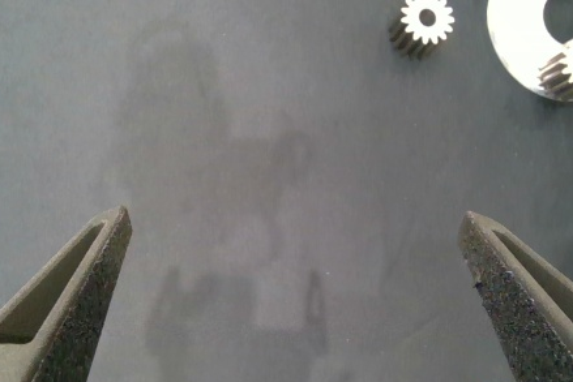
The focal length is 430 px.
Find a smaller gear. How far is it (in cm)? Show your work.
Position in the image: (420, 28)
Opposite edges: (390, 29), (452, 29)
Size in pixels = 452 - 390 = 62 px
True size ≈ 4.7 cm
Depth = focal length × true size / size in pixels = 430 × 4.7 / 62 = 32.6 cm
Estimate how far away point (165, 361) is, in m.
0.315
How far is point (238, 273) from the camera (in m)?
0.325
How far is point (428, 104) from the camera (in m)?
0.351
